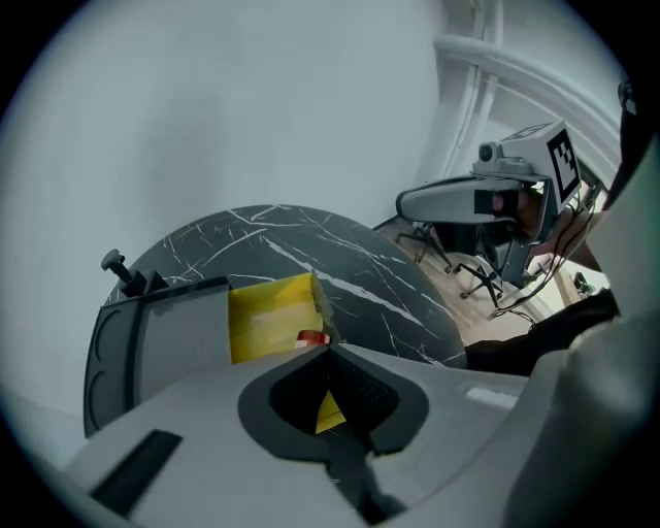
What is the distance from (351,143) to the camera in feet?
2.312

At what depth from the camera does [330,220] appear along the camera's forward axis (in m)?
0.438

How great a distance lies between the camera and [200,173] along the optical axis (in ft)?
1.220

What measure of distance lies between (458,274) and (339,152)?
1639 mm

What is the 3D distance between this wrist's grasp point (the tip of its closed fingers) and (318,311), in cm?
14.3

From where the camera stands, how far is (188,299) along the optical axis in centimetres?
17.2

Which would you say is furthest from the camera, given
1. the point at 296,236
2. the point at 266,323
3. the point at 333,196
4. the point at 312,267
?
the point at 333,196

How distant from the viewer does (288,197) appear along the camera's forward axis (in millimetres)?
683

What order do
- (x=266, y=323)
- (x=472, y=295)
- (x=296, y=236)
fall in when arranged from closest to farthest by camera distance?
(x=266, y=323), (x=296, y=236), (x=472, y=295)

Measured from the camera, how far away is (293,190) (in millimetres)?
678

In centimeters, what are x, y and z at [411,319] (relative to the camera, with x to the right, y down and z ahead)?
(14.9, 9.9, 25.4)

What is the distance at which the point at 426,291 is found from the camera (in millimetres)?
298

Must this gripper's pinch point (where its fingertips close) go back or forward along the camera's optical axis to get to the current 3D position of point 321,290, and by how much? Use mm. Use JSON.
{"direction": "forward", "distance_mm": 110}

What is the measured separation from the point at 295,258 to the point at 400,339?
25.2cm

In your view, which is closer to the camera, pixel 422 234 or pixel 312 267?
pixel 312 267

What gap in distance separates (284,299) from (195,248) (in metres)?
0.284

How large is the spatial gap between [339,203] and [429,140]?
1202 millimetres

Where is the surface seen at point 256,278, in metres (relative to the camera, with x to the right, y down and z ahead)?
(-0.138, 0.028, 0.280)

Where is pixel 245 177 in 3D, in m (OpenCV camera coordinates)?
(-0.311, -0.325, 0.501)

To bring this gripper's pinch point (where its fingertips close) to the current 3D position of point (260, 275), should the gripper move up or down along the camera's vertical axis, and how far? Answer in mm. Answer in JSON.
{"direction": "up", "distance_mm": 31}

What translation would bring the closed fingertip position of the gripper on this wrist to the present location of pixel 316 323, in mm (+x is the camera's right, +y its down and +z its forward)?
(-28, 40, 126)

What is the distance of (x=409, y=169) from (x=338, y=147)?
90.5 cm

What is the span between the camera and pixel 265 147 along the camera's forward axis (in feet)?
1.573

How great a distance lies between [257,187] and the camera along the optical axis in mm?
555

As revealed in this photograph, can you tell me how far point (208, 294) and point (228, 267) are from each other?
12.4 centimetres

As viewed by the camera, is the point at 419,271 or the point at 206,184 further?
the point at 206,184
